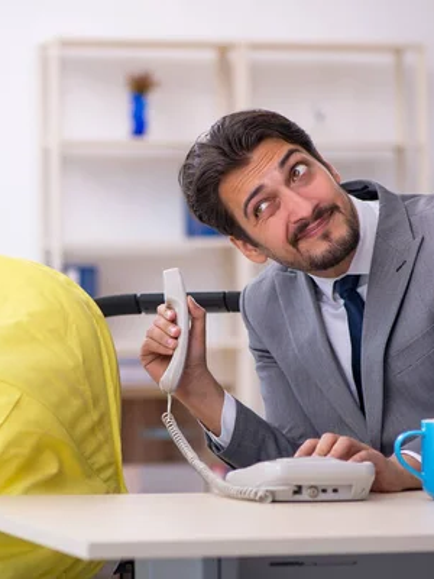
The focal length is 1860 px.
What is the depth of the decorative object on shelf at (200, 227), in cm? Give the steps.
Edge pixels: (184, 209), (219, 236)
Real size ≈ 18.9 cm
Size in the image = √((219 - 184)² + (236 - 209)²) = 44 px
Depth = focal length × real size / size in the image = 1860 × 18.9 / 44 = 799.0 cm
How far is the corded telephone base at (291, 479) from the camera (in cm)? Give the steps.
Edge pixels: (225, 479), (375, 475)
Real size ≈ 19.5 cm
Size in the image = √((375 - 225)² + (479 - 475)²) = 150 px
Depth = focal length × real size / size in the image = 1860 × 19.5 / 150 = 241.8 cm
